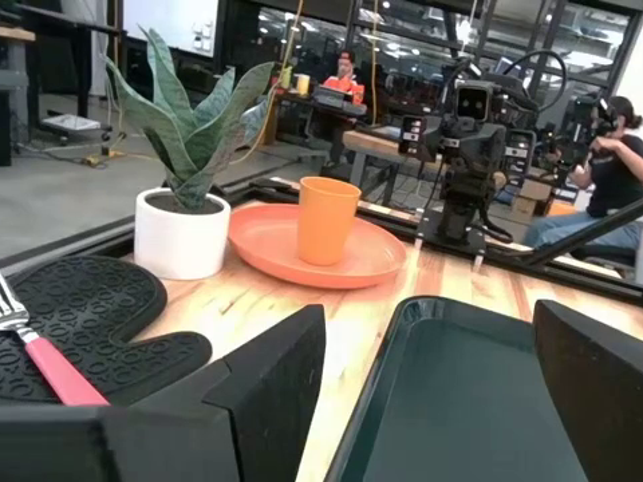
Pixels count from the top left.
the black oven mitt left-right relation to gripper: Left.
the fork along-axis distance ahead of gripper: 19 cm.
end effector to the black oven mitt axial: 24 cm.
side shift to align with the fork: 30 cm to the left.
